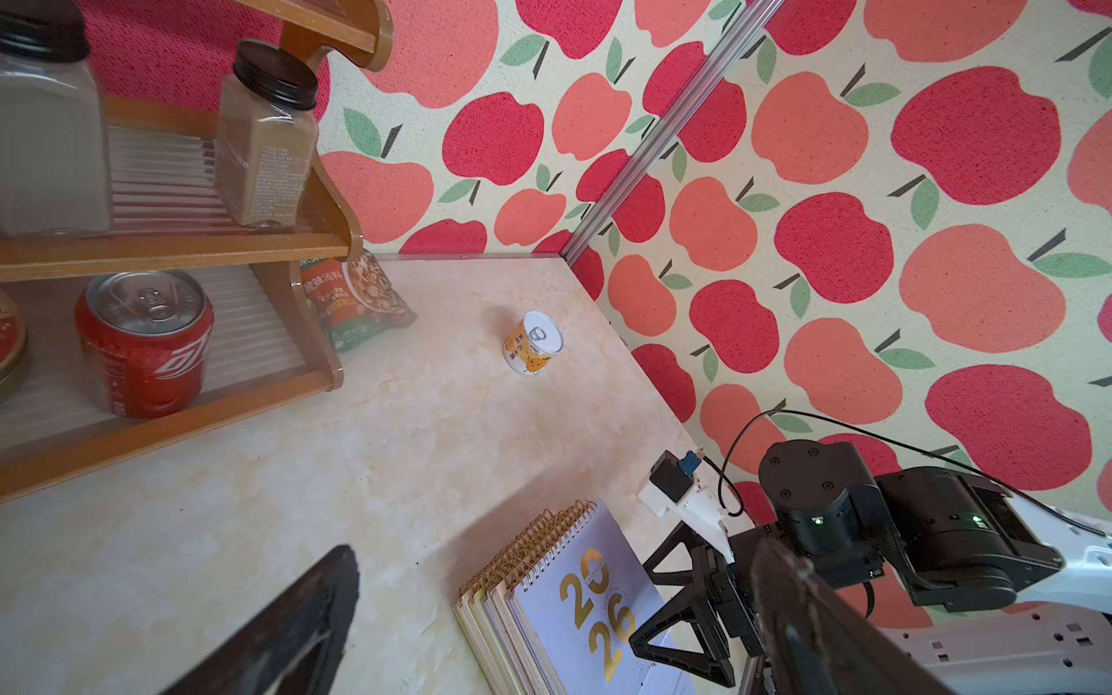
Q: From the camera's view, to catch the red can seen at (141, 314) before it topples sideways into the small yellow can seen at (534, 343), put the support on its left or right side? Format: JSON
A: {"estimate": "right"}
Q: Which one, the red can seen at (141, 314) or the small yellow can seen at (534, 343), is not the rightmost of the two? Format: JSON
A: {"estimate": "the red can"}
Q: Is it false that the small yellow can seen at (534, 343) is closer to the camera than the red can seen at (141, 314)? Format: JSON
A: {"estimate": "yes"}
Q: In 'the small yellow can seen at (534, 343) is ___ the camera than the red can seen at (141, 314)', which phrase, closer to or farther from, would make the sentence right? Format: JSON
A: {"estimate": "farther from"}
